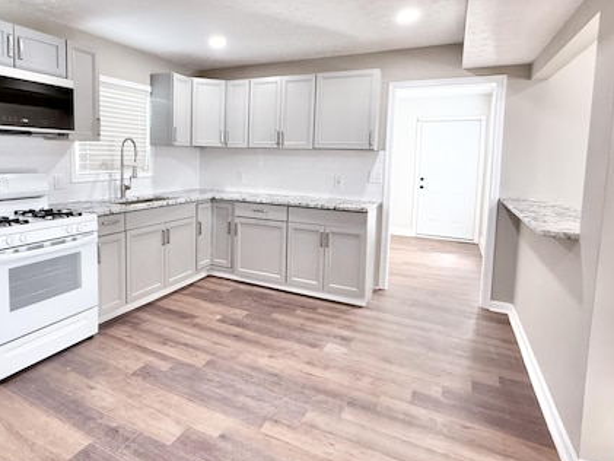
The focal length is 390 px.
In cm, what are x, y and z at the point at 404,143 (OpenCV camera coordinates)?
(164, -154, 694)

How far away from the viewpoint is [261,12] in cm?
267

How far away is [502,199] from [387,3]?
205 cm

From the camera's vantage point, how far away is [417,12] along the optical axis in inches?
109

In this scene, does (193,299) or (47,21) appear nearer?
(47,21)

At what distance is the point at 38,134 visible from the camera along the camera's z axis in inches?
104

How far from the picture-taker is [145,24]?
9.40 feet

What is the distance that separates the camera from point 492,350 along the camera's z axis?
3.15 meters

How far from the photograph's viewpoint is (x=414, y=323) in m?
3.52

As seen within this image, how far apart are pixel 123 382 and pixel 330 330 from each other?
1.57 metres

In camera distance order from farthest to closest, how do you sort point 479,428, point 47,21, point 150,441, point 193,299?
point 193,299 > point 47,21 > point 479,428 > point 150,441

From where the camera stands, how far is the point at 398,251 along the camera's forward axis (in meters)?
6.04

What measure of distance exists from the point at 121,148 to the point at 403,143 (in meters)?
4.87

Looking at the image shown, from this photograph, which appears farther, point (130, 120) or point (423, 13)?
point (130, 120)

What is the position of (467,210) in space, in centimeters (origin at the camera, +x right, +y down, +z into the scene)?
(253, -37, 676)

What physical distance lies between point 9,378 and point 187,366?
106 cm

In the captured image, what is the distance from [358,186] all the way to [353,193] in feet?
0.29

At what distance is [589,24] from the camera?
2018 mm

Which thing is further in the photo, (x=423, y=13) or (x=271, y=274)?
(x=271, y=274)

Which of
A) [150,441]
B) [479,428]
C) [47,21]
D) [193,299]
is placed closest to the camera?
[150,441]

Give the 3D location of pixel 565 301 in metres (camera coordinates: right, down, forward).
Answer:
(1.29, 0.34, 2.27)

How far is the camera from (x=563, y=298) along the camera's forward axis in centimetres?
229

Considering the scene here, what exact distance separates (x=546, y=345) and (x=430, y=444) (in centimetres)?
100
